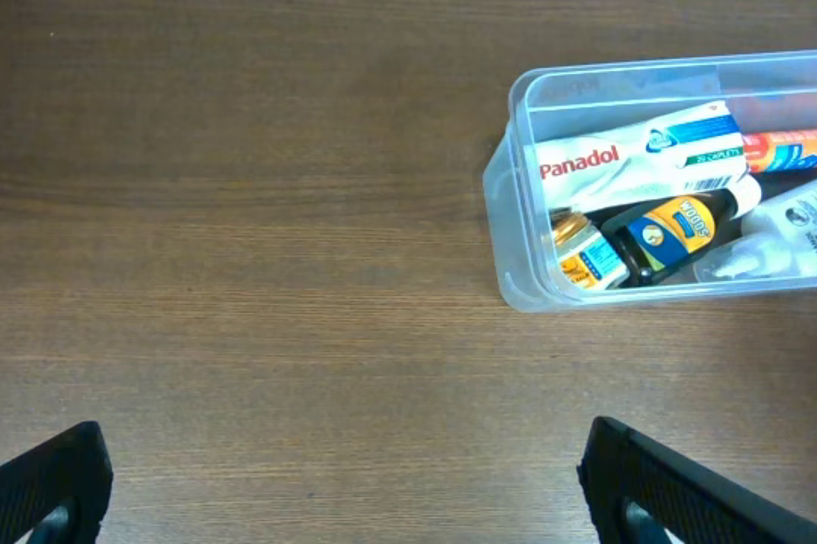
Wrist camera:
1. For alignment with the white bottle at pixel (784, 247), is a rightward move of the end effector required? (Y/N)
Y
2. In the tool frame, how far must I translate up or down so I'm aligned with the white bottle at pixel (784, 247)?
down: 53 millimeters
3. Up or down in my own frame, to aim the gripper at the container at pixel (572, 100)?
up
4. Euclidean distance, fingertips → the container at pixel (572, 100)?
281 millimeters
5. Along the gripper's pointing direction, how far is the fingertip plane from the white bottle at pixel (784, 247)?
225 millimeters
